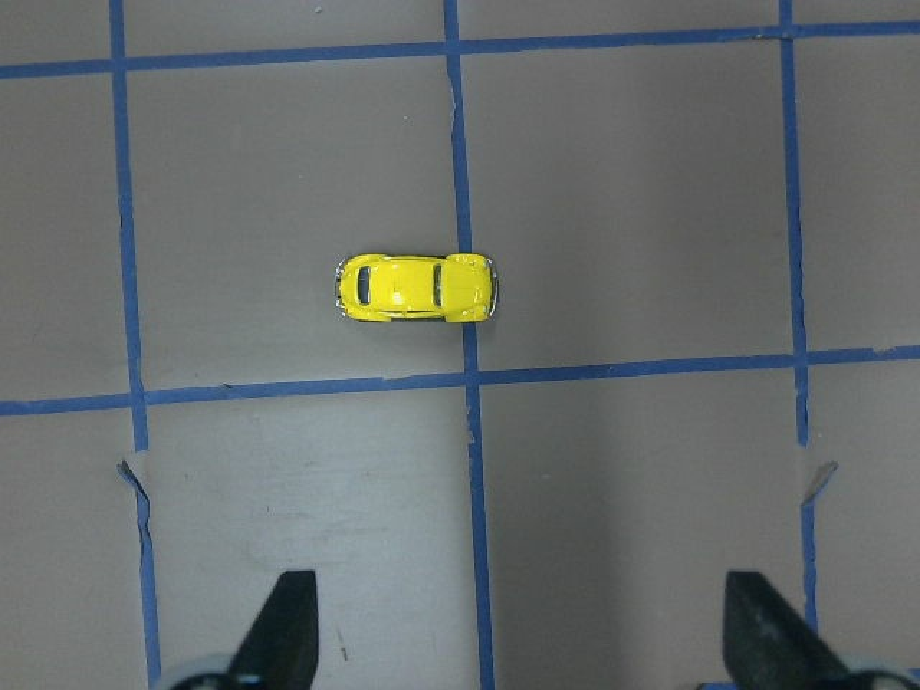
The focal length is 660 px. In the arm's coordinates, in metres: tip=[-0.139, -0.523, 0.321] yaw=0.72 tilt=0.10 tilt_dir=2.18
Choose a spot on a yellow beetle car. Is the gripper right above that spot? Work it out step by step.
Yellow beetle car: pixel (417, 288)
Spot straight below the gripper: (476, 425)
Offset right in the image ≈ -0.040 m
Offset up in the image ≈ 0.097 m
Image right, in the arm's axes = (cos(yaw), sin(yaw)) = (cos(0.72), sin(0.72)) = (0.752, 0.659)
Image up, in the arm's axes = (-sin(yaw), cos(yaw)) = (-0.659, 0.752)
Move = offset right * image right + offset up * image up = -0.040 * (0.752, 0.659) + 0.097 * (-0.659, 0.752) = (-0.094, 0.047) m
Target = tip + move = (-0.139, -0.523) + (-0.094, 0.047) = (-0.233, -0.476) m
Length of the move = sqrt((-0.094)^2 + 0.047^2) = 0.105 m
Lined up (within 0.02 m)? 0.105 >= 0.02, so no
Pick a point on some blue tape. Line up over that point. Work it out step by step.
Blue tape: pixel (462, 173)
Spot straight below the gripper: (476, 425)
Offset right in the image ≈ -0.009 m
Offset up in the image ≈ 0.182 m
Image right, in the arm's axes = (cos(yaw), sin(yaw)) = (cos(0.72), sin(0.72)) = (0.752, 0.659)
Image up, in the arm's axes = (-sin(yaw), cos(yaw)) = (-0.659, 0.752)
Move = offset right * image right + offset up * image up = -0.009 * (0.752, 0.659) + 0.182 * (-0.659, 0.752) = (-0.127, 0.131) m
Target = tip + move = (-0.139, -0.523) + (-0.127, 0.131) = (-0.266, -0.392) m
Length of the move = sqrt((-0.127)^2 + 0.131^2) = 0.182 m
Lined up before moving (within 0.02 m)? 0.182 >= 0.02, so no
